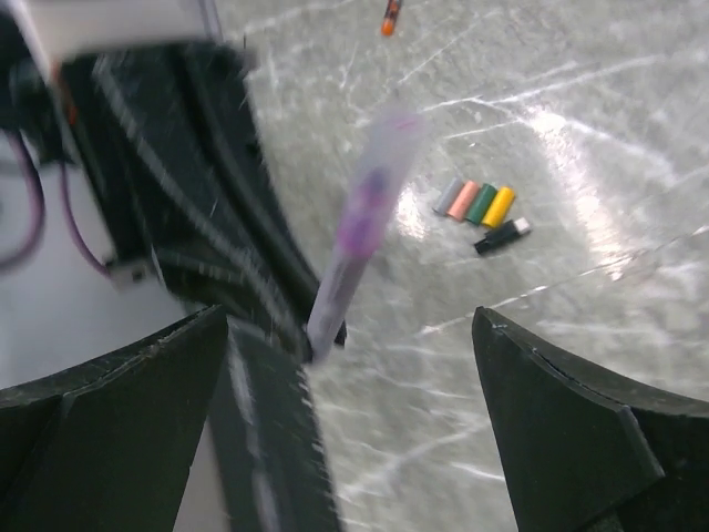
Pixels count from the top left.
Is the spot at (432, 387) located more distant from the camera compared to the spot at (108, 109)?
A. No B. Yes
B
How far does the spot at (496, 492) lie from the point of view of this shot?
A. 46.8 centimetres B. 29.9 centimetres
B
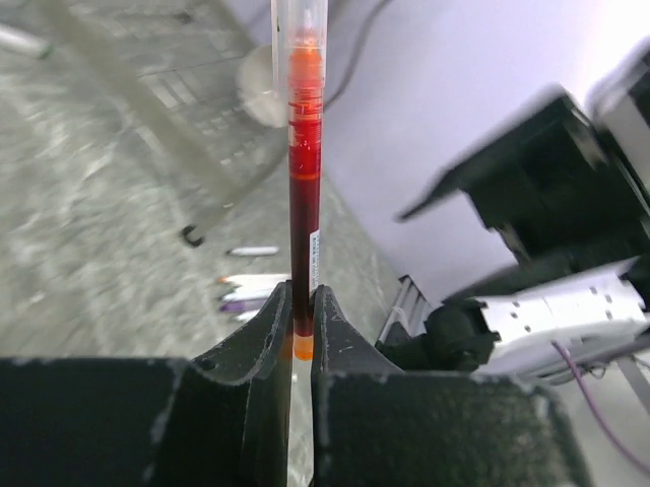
Is the spot at (555, 209) located more distant from the camera compared to the spot at (342, 96)?
A. Yes B. No
B
How far does the spot at (500, 311) lie from the point of view of this shot?
A. 90.5 centimetres B. 49.7 centimetres C. 27.3 centimetres
B
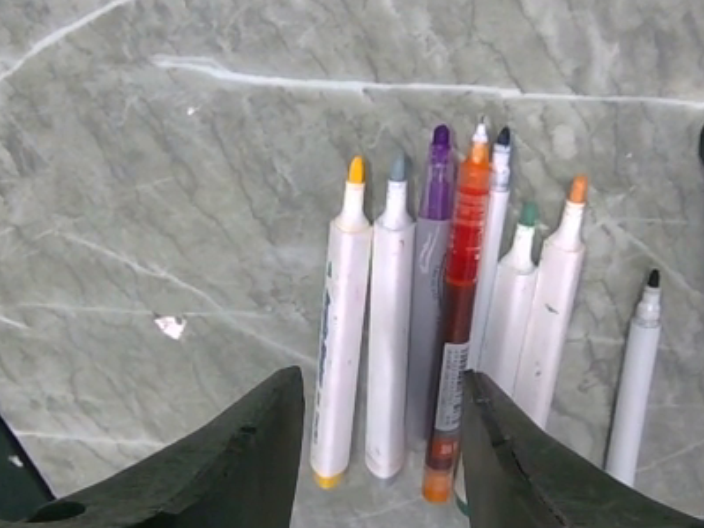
Is the spot at (369, 470) located more distant from the camera compared to the spot at (549, 36)?
A. Yes B. No
A
How far does the spot at (136, 338) lie from the point of view of this shot?
A. 22.9 centimetres B. 50.4 centimetres
A
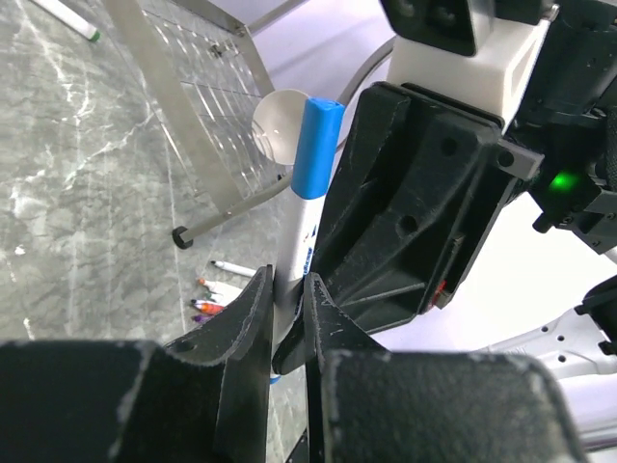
Is the spot at (596, 32) located more distant from the camera compared to the spot at (304, 45)?
A. Yes B. No
B
How far does the spot at (505, 56) lie from the point of view of this shot?
A. 37.5 centimetres B. 13.7 centimetres C. 22.7 centimetres
B
